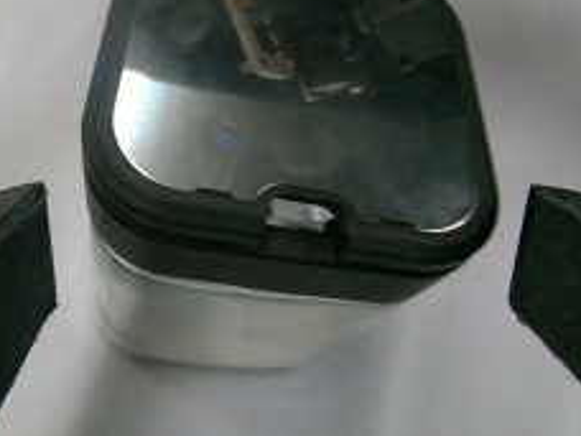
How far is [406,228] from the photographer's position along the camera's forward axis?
0.316 ft

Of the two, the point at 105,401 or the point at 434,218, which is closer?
the point at 434,218

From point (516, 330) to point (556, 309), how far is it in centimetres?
11.0

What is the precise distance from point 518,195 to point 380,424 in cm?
11.0

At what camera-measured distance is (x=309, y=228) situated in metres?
0.093

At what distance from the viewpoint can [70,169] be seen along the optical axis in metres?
0.176

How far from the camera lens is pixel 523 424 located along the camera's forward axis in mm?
184

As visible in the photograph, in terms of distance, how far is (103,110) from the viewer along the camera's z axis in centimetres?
9.0

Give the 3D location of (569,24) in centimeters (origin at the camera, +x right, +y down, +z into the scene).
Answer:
(13.6, -9.6, 28.5)

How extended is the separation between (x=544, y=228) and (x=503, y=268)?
4.57 inches

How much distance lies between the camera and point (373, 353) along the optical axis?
7.05 inches

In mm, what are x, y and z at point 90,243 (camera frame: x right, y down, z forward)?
(-62, 8, 166)

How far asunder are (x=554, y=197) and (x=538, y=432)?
117 mm

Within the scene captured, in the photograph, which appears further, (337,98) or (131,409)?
(131,409)

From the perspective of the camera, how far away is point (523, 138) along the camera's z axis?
0.792 feet

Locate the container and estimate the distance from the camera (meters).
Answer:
(286, 167), 0.095 meters

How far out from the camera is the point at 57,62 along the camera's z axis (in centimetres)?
19.3

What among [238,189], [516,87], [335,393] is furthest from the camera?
[516,87]
